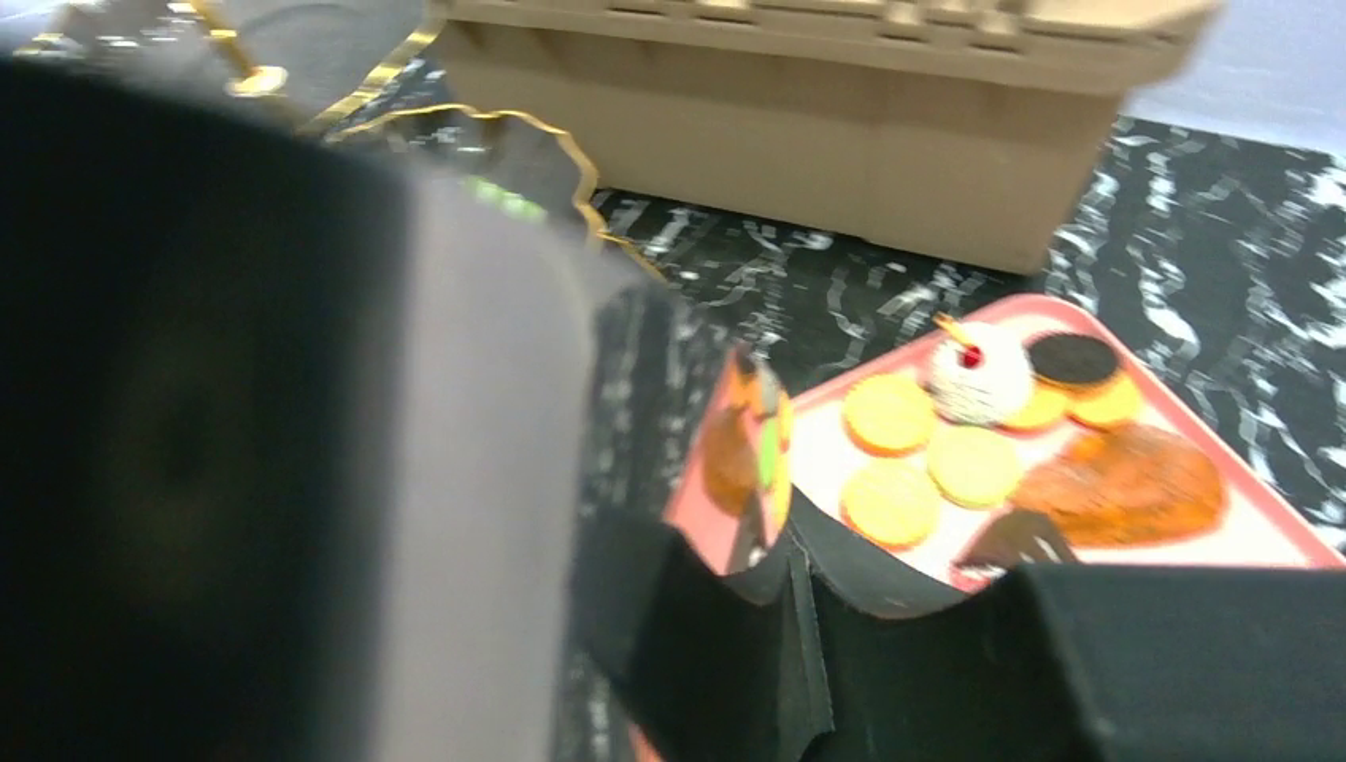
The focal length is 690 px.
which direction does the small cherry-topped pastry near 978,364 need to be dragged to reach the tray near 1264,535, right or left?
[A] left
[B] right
[B] right
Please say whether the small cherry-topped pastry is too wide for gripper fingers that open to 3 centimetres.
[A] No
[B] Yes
[B] Yes
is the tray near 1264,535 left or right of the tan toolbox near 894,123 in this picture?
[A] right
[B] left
[A] right
